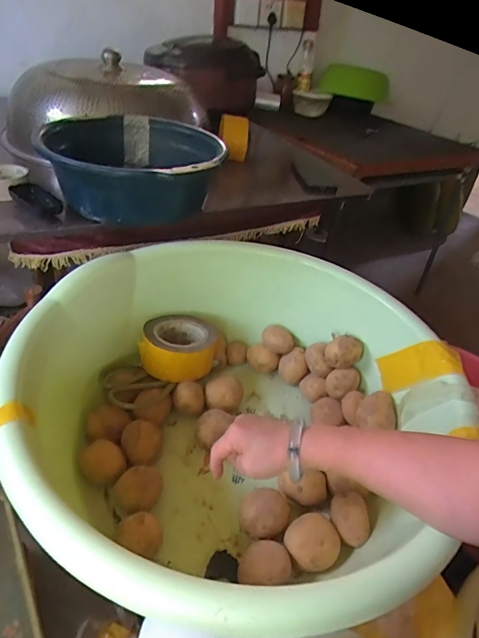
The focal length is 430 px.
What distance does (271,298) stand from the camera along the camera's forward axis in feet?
2.66

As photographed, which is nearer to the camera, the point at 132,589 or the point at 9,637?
the point at 132,589

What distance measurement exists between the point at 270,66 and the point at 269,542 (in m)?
1.99

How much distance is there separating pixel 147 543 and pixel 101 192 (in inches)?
20.42

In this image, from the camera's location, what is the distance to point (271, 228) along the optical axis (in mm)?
1025

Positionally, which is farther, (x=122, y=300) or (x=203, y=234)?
(x=203, y=234)

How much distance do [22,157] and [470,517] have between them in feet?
3.67

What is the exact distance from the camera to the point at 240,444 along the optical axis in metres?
0.47

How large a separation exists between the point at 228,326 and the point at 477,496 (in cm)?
56.0

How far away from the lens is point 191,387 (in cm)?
69.1

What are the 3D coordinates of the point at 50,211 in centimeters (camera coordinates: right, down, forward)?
(-32.2, -18.3, 72.9)

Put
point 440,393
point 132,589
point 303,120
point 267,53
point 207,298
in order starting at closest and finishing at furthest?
point 132,589 → point 440,393 → point 207,298 → point 303,120 → point 267,53

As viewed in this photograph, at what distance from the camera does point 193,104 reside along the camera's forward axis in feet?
3.50

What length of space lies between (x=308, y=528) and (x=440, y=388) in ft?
0.82

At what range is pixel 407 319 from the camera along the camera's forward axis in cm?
66.8

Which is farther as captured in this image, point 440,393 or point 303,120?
point 303,120

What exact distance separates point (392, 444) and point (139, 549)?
0.35m

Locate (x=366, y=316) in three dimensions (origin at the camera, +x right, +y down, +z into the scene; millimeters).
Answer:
(217, -5, 729)

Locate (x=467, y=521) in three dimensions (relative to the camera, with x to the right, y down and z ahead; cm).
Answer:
(19.8, 17.6, 37.1)

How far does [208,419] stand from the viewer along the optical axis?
67.7 centimetres

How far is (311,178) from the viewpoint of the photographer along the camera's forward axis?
1257 millimetres

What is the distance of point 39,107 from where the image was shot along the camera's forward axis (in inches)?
36.06

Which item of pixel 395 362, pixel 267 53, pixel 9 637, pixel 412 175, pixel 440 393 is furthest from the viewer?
pixel 267 53
